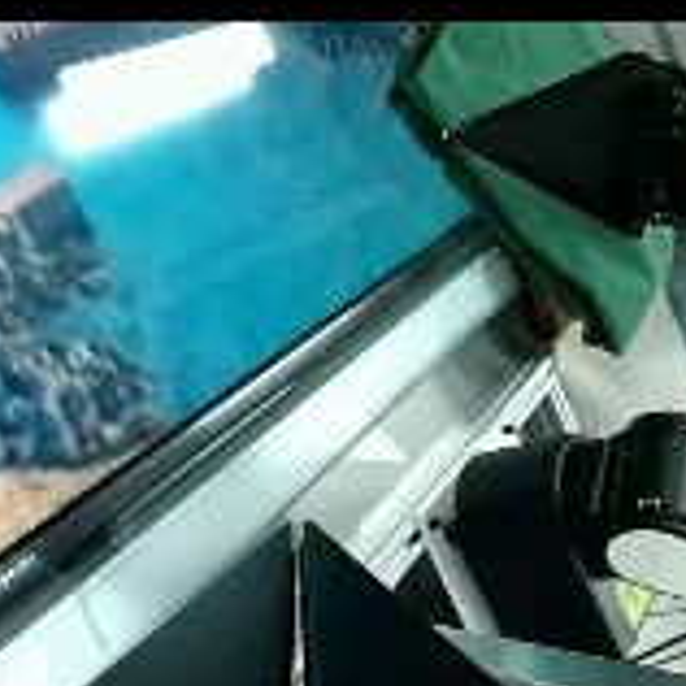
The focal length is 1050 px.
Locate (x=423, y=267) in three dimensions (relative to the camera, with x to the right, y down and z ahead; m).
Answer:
(0.057, -0.054, 0.752)

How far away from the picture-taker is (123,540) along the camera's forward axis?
467mm

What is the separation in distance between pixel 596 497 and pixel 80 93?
1.153 ft

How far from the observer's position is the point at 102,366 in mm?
490

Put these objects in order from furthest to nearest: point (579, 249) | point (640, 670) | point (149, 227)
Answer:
point (579, 249) > point (149, 227) > point (640, 670)

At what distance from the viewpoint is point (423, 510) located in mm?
622

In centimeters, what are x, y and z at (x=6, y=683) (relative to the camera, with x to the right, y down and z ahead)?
(-13.1, 13.3, 39.5)

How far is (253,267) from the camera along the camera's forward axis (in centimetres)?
59.7

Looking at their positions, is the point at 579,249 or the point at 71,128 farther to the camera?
the point at 579,249

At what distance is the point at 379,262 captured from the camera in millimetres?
707

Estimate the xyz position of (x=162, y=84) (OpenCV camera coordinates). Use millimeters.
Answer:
(-96, -138, 562)

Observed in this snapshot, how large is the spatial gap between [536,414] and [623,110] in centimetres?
39.2

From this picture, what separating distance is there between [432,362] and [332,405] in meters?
0.121

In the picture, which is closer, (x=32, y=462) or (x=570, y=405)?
(x=32, y=462)

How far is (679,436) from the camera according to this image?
571 millimetres

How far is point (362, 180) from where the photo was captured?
0.704 metres

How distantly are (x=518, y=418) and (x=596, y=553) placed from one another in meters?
0.165

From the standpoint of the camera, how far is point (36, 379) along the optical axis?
0.457m

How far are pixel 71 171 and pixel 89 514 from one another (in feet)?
0.535

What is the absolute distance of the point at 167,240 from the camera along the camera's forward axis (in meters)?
0.542

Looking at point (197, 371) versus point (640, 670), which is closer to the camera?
point (640, 670)

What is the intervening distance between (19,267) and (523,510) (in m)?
0.321

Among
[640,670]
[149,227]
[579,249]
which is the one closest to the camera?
[640,670]
